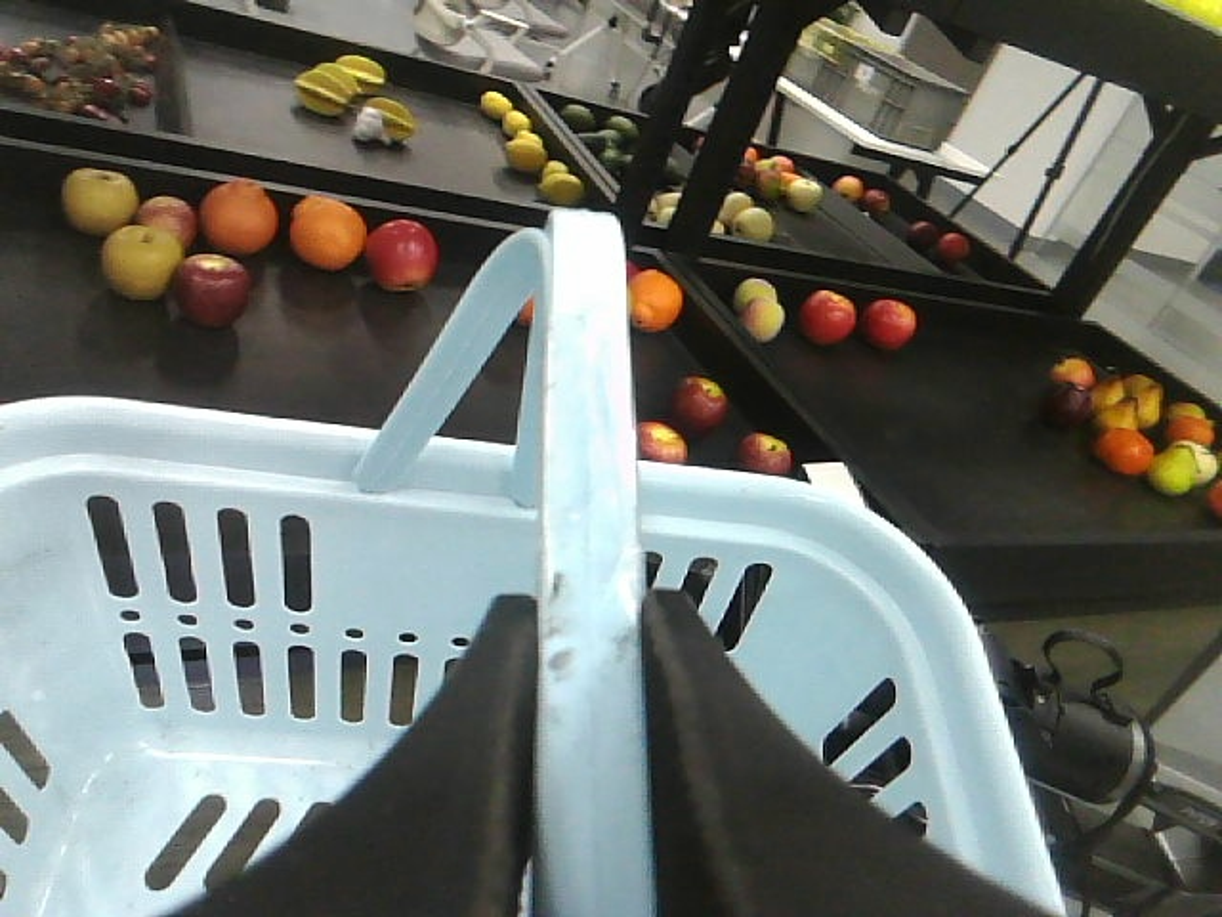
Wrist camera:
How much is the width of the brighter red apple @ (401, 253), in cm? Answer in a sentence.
The true width of the brighter red apple @ (401, 253) is 9.3 cm.
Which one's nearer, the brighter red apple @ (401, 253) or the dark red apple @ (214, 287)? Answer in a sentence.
In the depth comparison of the brighter red apple @ (401, 253) and the dark red apple @ (214, 287), the closer one is the dark red apple.
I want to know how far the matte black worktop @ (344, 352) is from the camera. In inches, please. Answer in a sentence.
The distance from the camera to the matte black worktop @ (344, 352) is 43.1 in.
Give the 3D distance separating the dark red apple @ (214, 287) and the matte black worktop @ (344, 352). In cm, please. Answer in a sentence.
The dark red apple @ (214, 287) and the matte black worktop @ (344, 352) sit about 15.6 cm from each other.
